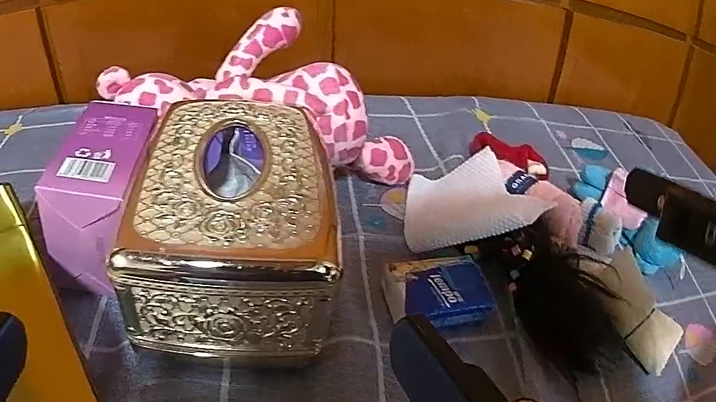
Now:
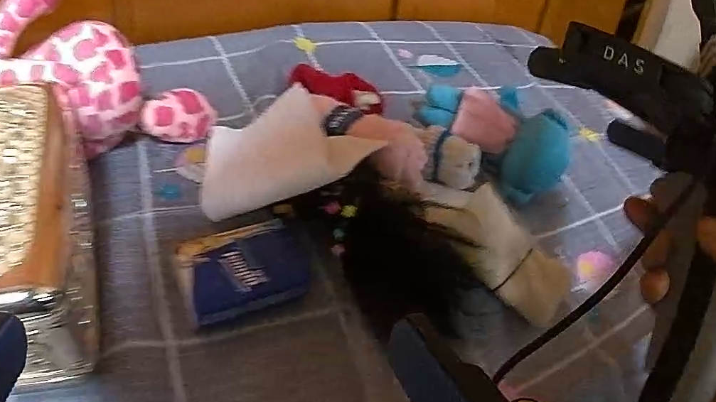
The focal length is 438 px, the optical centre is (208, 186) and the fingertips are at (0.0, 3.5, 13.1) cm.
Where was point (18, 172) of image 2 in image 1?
[299, 172]
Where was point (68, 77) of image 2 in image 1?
[316, 106]
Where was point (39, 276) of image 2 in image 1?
[325, 255]
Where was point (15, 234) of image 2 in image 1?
[306, 218]
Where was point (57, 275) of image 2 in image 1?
[336, 258]
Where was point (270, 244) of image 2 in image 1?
[465, 273]
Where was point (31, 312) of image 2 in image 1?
[313, 284]
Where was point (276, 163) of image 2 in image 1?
[469, 209]
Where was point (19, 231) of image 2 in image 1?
[309, 216]
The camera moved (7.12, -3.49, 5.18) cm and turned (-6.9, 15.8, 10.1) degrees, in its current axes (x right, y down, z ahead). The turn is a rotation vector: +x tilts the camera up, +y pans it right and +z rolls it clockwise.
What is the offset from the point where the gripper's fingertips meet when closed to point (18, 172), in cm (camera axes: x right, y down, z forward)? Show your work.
Same point in image 1: (299, 172)
Lens distortion: too large to triangulate
Depth ≈ 19.9 cm
Right of the camera ≈ -9.2 cm
Down from the camera ≈ -0.7 cm
Offset = (right, down, depth) - fingertips = (-9.2, -0.7, 19.9) - (0.0, 3.5, 13.1) = (-9.2, -4.2, 6.8) cm
Between the fingers? no
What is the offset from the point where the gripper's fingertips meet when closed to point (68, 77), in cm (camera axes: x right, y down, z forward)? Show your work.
Same point in image 1: (316, 106)
Lens distortion: too large to triangulate
Depth ≈ 27.8 cm
Right of the camera ≈ -9.4 cm
Down from the camera ≈ -7.3 cm
Offset = (right, down, depth) - fingertips = (-9.4, -7.3, 27.8) - (0.0, 3.5, 13.1) = (-9.4, -10.8, 14.7) cm
Between the fingers? no
